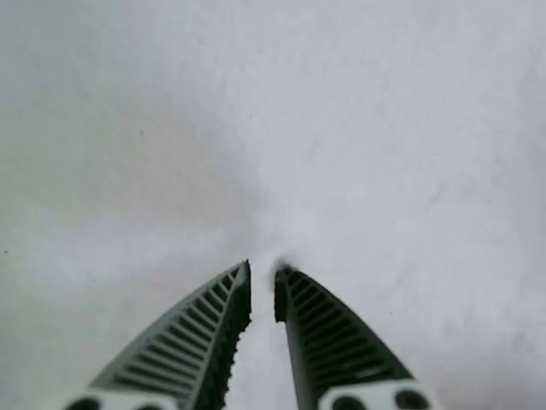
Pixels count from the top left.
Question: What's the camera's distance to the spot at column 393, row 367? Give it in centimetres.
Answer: Approx. 8.5 centimetres

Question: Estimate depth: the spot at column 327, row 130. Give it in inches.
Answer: Approx. 5.7 inches

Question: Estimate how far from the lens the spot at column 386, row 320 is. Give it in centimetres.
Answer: Approx. 15.4 centimetres

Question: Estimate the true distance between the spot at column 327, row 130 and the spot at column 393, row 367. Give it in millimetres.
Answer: Approx. 87 millimetres

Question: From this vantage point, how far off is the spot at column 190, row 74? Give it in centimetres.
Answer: Approx. 14.0 centimetres

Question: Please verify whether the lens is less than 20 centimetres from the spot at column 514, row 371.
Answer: Yes

